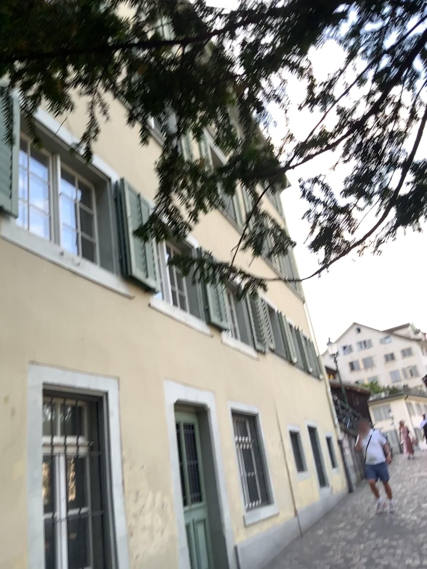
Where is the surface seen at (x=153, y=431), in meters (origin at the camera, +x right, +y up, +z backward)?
(-0.61, -1.49, -4.77)

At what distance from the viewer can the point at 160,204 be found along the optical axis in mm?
1200

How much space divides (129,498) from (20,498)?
131 cm

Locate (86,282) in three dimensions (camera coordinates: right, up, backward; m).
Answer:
(-1.18, 0.01, -4.41)

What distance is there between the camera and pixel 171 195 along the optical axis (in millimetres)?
1178

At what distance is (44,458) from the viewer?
3.63 metres

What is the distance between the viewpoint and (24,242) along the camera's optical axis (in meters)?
3.73

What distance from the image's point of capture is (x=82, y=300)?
4.28m

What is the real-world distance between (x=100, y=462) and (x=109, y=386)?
0.63 m

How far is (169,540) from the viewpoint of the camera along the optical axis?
452 cm

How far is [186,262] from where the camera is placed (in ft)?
5.63

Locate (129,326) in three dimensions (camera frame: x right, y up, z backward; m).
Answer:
(-0.89, -0.45, -4.94)

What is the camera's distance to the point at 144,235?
4.10 feet

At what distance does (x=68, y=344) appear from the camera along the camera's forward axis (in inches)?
156
